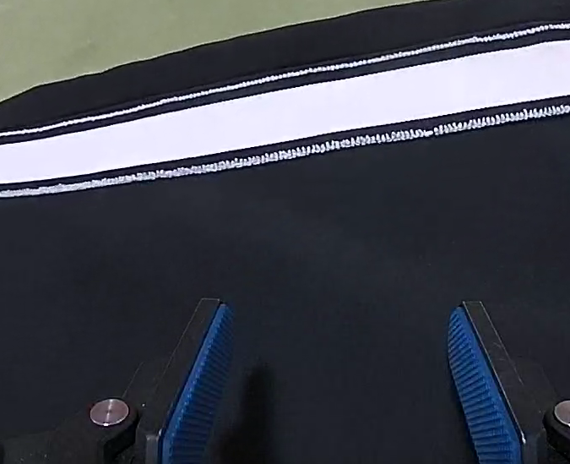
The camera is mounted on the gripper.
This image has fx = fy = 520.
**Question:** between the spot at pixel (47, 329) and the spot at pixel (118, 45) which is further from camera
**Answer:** spot at pixel (118, 45)

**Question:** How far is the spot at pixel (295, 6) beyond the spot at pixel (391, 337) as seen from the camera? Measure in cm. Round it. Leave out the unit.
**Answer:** 16

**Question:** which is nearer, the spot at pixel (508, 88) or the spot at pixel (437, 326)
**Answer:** spot at pixel (437, 326)

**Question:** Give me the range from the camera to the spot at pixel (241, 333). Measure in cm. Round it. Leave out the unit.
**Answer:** 17

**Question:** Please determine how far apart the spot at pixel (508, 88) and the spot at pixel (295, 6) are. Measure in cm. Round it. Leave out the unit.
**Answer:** 17

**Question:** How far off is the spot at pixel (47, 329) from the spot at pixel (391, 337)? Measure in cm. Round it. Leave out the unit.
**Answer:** 14

